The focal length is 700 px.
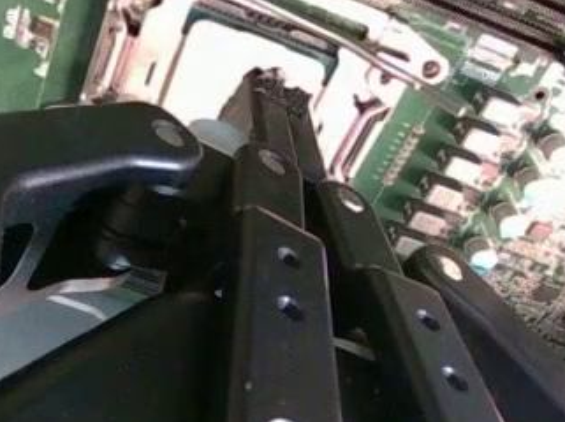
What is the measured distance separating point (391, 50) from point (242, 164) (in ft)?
0.291

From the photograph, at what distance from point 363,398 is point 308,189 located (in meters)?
0.050

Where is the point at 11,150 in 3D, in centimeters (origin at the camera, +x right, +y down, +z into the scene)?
(-3.6, -0.8, 8.8)

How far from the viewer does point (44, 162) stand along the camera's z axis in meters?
0.090

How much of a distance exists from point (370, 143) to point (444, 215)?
1.34 inches

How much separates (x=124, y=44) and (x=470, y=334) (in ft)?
0.393

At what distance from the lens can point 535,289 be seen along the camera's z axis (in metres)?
0.242

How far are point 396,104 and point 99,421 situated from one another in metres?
0.152

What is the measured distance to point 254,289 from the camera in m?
0.084

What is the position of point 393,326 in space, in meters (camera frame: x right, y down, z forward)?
(0.014, 0.015, 0.094)

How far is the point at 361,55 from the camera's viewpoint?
0.186 m

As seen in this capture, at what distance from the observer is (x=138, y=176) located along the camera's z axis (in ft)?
0.337

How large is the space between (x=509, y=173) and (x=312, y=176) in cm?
10.3

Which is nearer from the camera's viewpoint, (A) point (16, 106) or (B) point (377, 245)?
(B) point (377, 245)

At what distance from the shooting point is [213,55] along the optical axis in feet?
0.600

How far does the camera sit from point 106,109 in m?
0.108

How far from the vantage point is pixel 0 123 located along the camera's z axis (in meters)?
0.091

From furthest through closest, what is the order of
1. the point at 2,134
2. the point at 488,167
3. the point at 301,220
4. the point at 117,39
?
the point at 488,167
the point at 117,39
the point at 301,220
the point at 2,134

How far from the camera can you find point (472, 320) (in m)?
0.114

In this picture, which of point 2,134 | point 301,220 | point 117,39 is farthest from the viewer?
point 117,39

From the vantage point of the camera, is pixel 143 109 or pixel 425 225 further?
pixel 425 225

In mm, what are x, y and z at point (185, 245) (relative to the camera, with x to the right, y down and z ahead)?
(-16, 5, 112)

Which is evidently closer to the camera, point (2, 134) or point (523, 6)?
point (2, 134)
